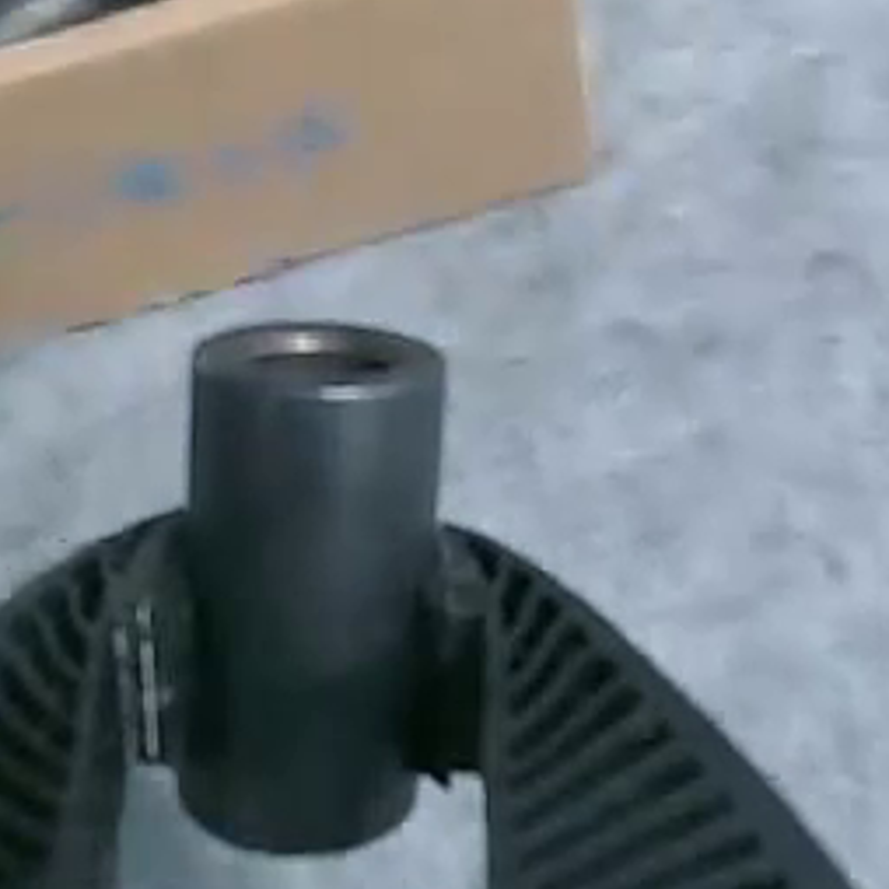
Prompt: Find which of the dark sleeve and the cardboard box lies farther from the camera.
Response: That's the cardboard box.

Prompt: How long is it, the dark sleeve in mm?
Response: 38 mm end to end.

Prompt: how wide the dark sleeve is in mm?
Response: Somewhere near 19 mm.

